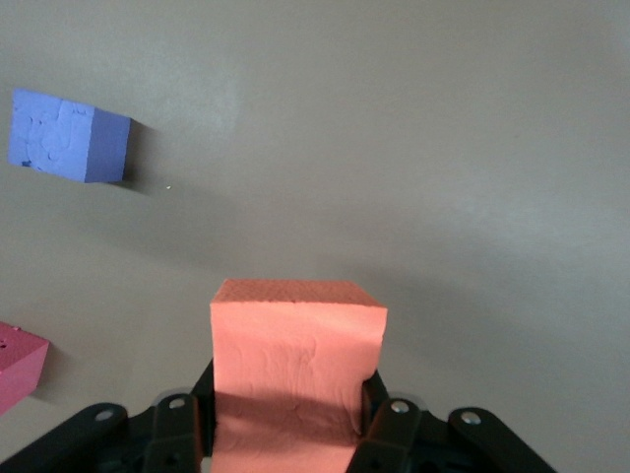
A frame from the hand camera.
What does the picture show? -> A black gripper holds an orange-pink block above a plain grey surface, with a blue block and a partly visible pink block nearby.
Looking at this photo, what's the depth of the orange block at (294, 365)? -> About 125 mm.
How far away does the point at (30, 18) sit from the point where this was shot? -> About 331 mm.
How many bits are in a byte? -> Eight bits
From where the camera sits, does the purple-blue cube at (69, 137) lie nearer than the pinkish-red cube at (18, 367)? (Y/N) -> Y.
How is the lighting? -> Soft and rather dim
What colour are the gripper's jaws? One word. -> Black
